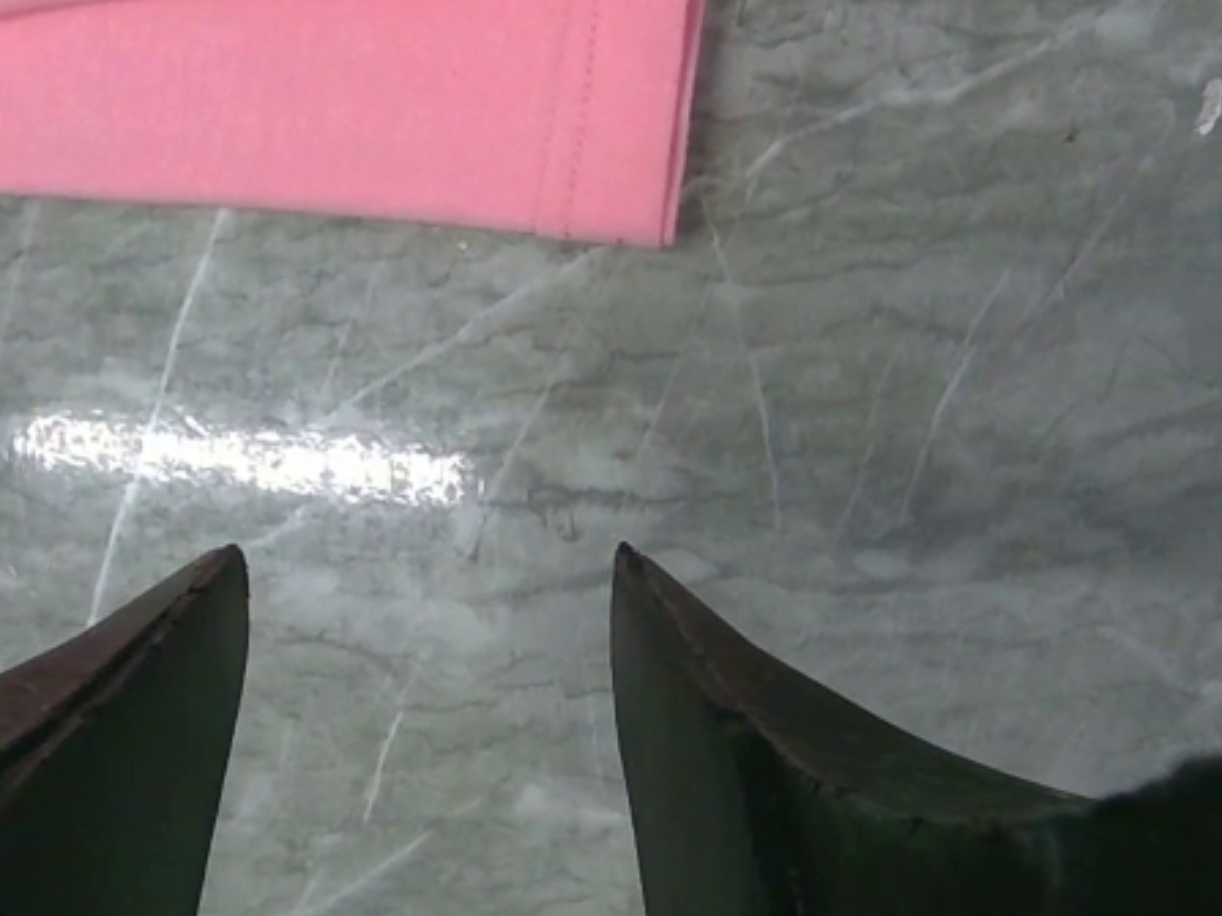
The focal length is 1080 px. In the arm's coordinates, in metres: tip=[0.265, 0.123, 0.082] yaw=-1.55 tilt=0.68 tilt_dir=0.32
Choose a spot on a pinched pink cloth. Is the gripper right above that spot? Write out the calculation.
Pinched pink cloth: at (400, 6)
Spot straight below the gripper: (524, 453)
Gap right in the image ≈ -0.023 m
Gap up in the image ≈ 0.086 m
Image right, in the arm's axes = (cos(yaw), sin(yaw)) = (cos(-1.55), sin(-1.55)) = (0.021, -1.000)
Image up, in the arm's axes = (-sin(yaw), cos(yaw)) = (1.000, 0.021)
Move = gap right × image right + gap up × image up = -0.023 × (0.021, -1.000) + 0.086 × (1.000, 0.021) = (0.086, 0.025) m
Goal = tip + move = (0.265, 0.123) + (0.086, 0.025) = (0.351, 0.148) m
Length of the move = √(0.086² + 0.025²) = 0.090 m
Lined up (within 0.02 m)? 0.090 ≥ 0.02, so no
